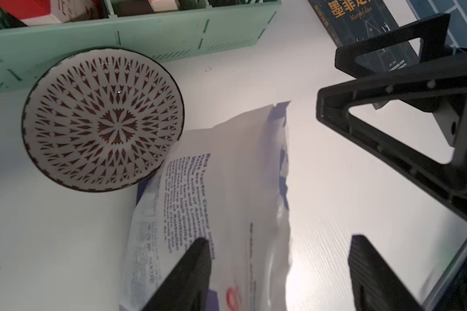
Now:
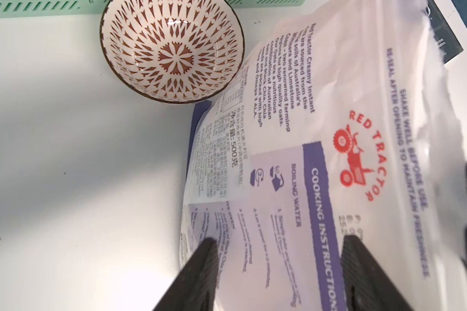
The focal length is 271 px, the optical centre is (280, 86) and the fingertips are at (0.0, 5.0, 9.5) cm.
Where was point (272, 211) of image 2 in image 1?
out of view
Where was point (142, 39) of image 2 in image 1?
[78, 113]
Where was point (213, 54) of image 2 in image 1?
[157, 117]
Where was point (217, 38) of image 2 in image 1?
[160, 102]
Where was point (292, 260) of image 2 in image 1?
out of view
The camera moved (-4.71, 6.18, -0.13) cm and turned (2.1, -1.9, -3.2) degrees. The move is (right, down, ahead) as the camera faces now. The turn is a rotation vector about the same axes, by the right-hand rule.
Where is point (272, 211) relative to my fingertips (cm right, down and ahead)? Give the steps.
Same point in image 1: out of view, so can't triangulate
Depth by eye ≈ 12.2 cm
Right of the camera ≈ -0.3 cm
Down from the camera ≈ 5.3 cm
From the fingertips = (right, down, depth) − fingertips = (-0.3, 5.3, 12.2) − (0.0, 5.0, 9.5) = (-0.3, 0.3, 2.7) cm
Would the fingertips close on that exact spot? no
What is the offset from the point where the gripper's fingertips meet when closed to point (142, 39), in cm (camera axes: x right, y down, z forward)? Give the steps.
Same point in image 1: (78, 113)
Lens distortion: small, but non-square pixels can throw off triangulation
Depth by eye ≈ 25.7 cm
Right of the camera ≈ -13.1 cm
Down from the camera ≈ -4.2 cm
From the fingertips = (right, down, depth) − fingertips = (-13.1, -4.2, 25.7) − (0.0, 5.0, 9.5) = (-13.1, -9.2, 16.2) cm
Would the fingertips close on that exact spot? no
